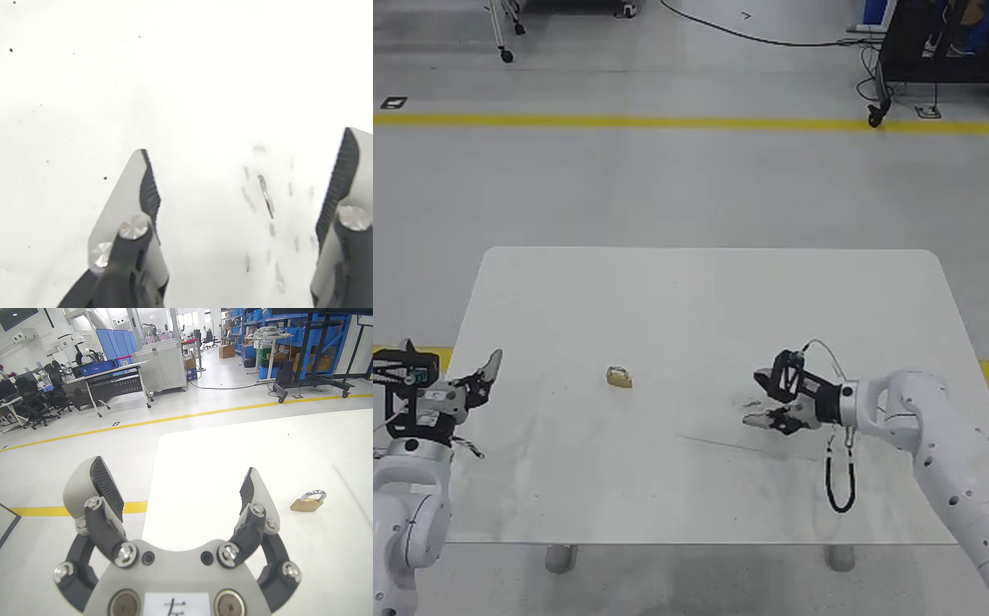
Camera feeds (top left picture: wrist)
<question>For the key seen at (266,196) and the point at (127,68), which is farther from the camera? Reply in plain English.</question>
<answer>I'd go with the point at (127,68).</answer>
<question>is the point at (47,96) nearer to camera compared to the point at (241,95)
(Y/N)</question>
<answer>N</answer>
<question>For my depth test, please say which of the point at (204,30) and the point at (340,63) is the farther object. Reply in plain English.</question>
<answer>the point at (204,30)</answer>
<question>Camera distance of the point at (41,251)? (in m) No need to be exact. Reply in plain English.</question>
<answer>Somewhere near 0.20 meters.</answer>
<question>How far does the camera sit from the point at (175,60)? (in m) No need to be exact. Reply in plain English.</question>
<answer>About 0.22 meters from the camera.</answer>
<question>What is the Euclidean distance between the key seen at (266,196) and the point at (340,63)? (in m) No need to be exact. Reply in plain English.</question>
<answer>Around 0.11 meters.</answer>
